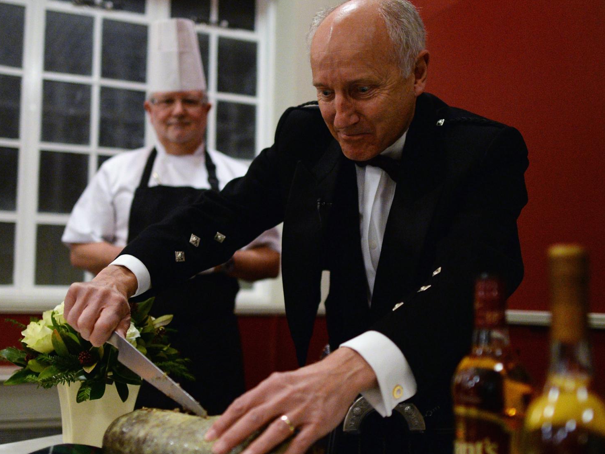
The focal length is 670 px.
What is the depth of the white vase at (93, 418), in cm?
110.7
